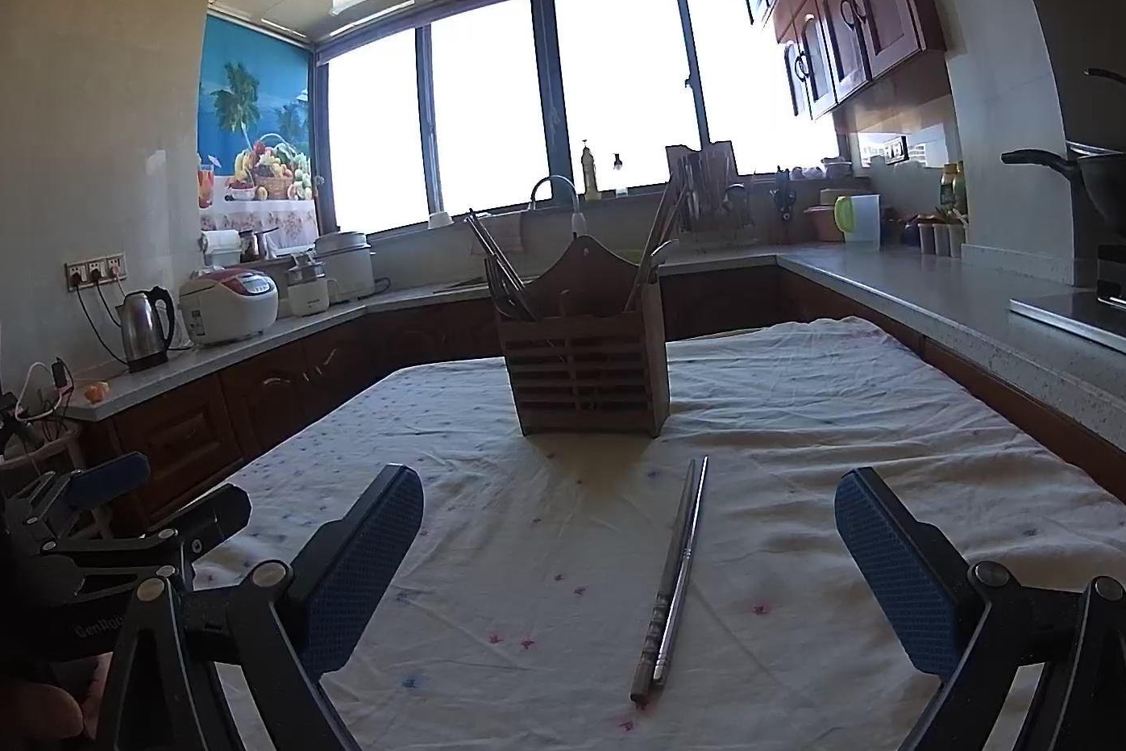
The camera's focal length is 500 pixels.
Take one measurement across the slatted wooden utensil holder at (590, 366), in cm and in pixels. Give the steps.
Real size ≈ 19.2 cm
Opposite edges: (572, 241), (590, 432)
Size in pixels = √((590 − 572)² + (432 − 241)²) = 192 px
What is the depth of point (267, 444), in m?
1.073
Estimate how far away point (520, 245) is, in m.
2.062
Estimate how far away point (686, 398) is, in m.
0.523
